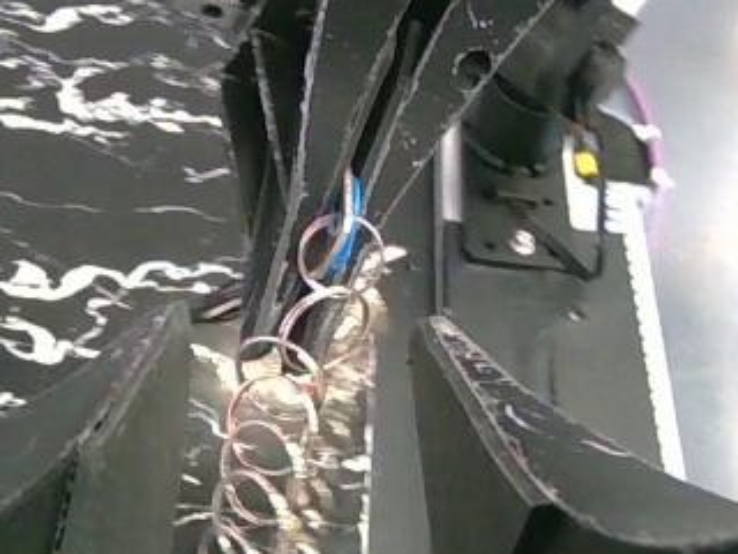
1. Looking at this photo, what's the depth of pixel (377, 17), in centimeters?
I'd estimate 18.2 cm.
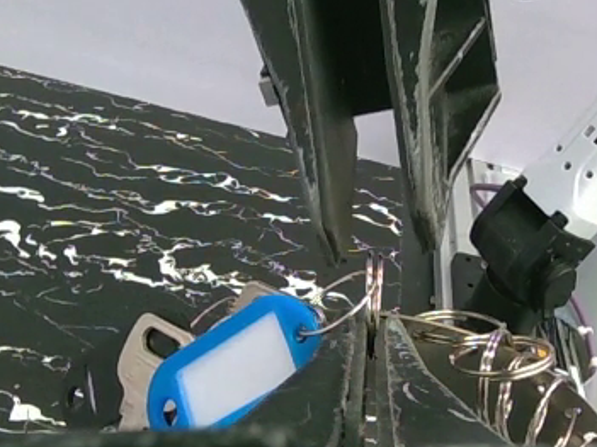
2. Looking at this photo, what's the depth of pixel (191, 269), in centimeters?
I'd estimate 58.9 cm.
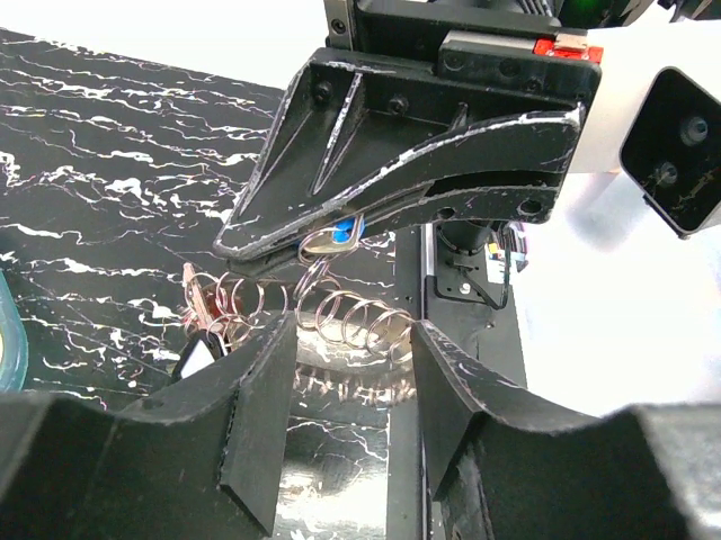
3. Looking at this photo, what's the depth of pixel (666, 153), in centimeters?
I'd estimate 14.9 cm.
